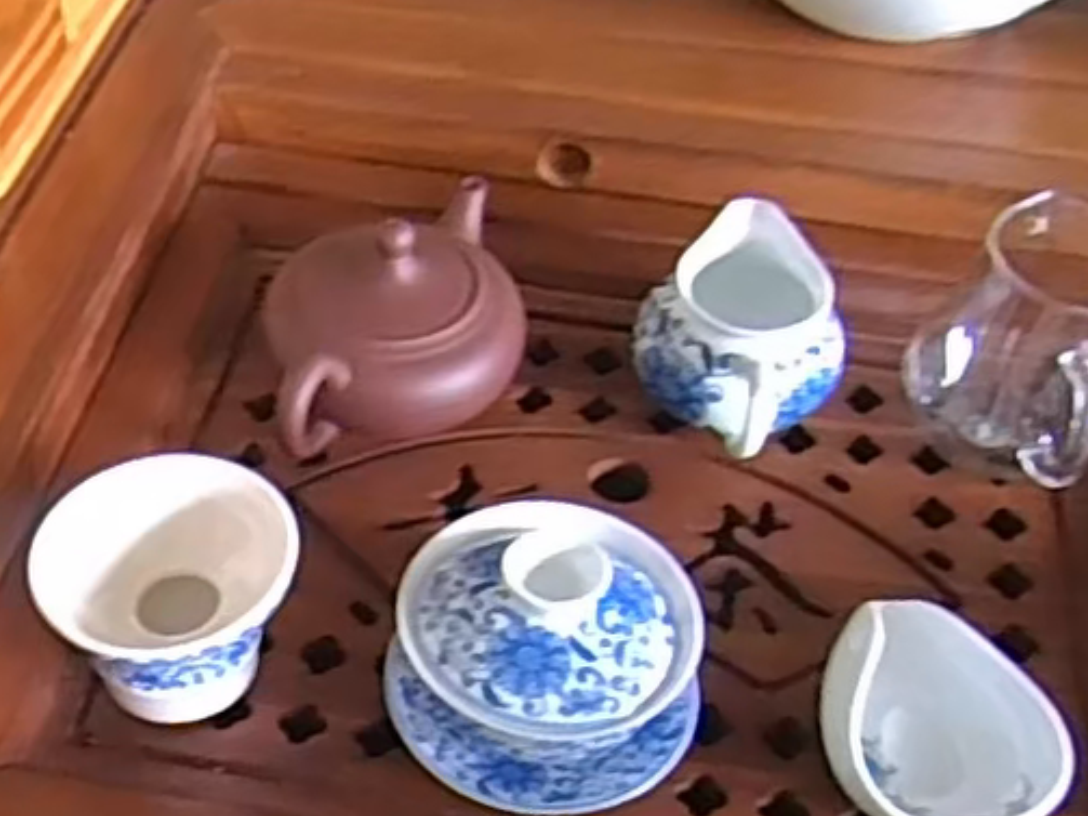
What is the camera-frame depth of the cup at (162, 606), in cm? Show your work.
Edge pixels: (25, 561), (300, 561)
Physical size across the view ≈ 9.3 cm
Size in the image = 300 - 25 = 275 px
Focal length ≈ 1320 px
Depth = focal length · physical size / size in the image = 1320 · 9.3 / 275 = 44.6 cm
